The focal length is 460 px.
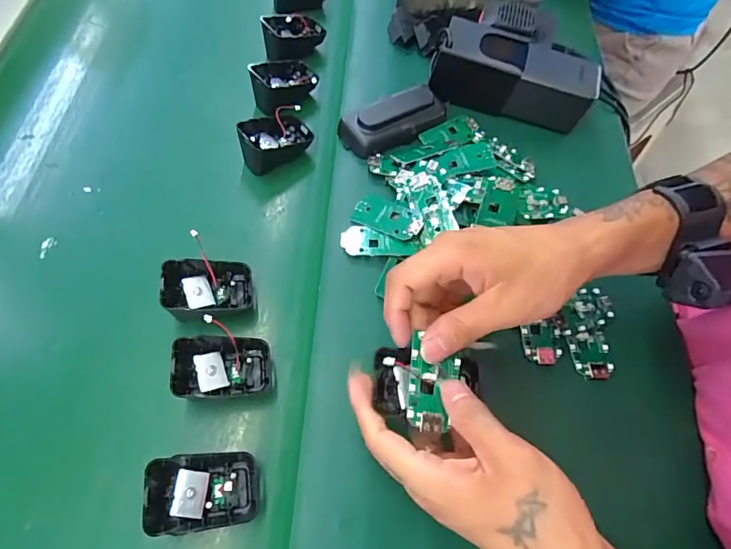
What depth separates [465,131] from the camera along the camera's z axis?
0.475 metres

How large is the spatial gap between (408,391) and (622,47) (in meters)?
0.690

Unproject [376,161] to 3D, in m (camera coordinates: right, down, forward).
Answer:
(0.009, -0.107, 0.439)

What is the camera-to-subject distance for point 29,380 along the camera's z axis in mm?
458

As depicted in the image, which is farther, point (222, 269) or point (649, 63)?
point (649, 63)

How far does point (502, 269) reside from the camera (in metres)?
0.277

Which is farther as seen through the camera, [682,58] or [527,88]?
[682,58]

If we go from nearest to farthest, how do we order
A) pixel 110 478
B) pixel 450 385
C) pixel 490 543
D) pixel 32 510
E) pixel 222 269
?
pixel 490 543, pixel 450 385, pixel 222 269, pixel 32 510, pixel 110 478

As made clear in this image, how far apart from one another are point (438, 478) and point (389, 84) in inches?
16.94

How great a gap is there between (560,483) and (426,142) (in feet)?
1.062

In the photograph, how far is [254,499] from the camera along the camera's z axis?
300 mm

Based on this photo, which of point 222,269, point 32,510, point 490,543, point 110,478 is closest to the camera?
point 490,543

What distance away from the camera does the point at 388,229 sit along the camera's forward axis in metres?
0.398

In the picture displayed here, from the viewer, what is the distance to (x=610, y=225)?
29.6 centimetres

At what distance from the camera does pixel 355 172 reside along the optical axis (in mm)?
450

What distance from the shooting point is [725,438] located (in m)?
0.323

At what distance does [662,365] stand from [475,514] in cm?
24.6

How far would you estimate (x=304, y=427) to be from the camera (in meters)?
0.347

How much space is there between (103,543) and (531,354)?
0.442m

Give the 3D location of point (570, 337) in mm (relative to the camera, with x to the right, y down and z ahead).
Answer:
(161, 50, 382)

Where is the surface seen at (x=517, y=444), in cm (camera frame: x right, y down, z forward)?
(7.9, 9.0, 25.2)

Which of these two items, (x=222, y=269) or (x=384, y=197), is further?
(x=384, y=197)

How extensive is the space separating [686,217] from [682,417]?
0.165 meters
